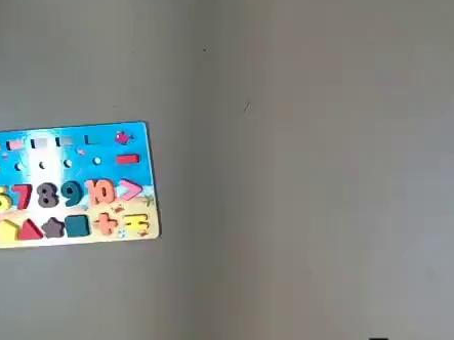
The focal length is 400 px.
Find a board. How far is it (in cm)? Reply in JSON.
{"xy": [36, 187], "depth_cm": 59.7}
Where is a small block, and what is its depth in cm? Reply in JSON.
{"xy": [77, 225], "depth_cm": 60.8}
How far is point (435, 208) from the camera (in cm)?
60.3
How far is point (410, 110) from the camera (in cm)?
57.7
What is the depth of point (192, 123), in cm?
58.4
